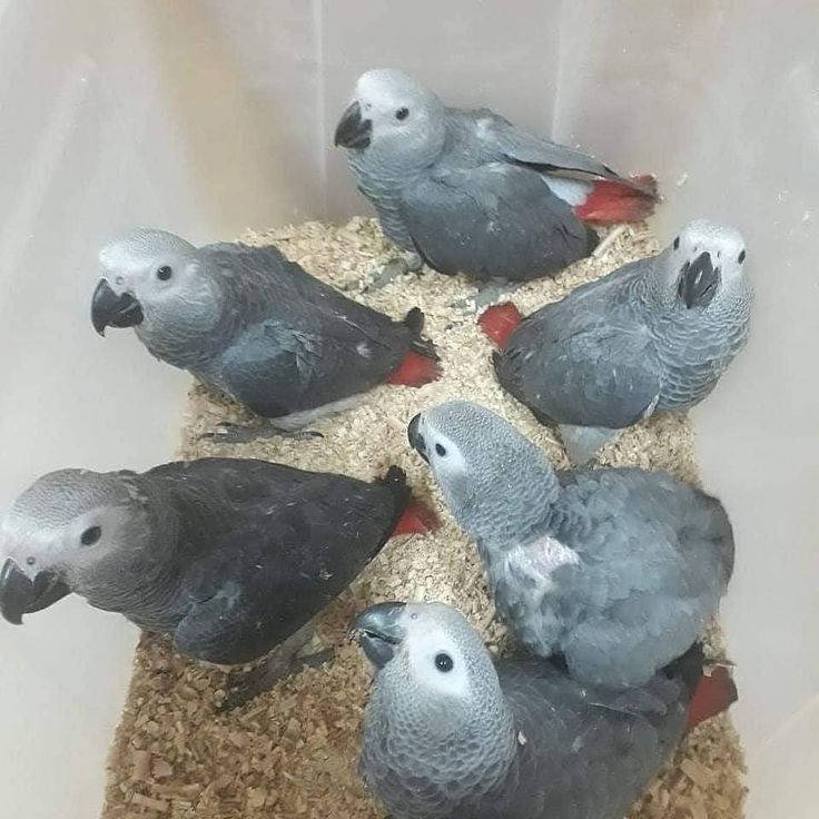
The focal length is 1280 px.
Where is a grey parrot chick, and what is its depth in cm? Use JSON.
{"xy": [506, 727], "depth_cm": 78.8}
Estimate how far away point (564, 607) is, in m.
0.873
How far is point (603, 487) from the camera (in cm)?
90.1
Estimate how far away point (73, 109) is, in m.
0.923
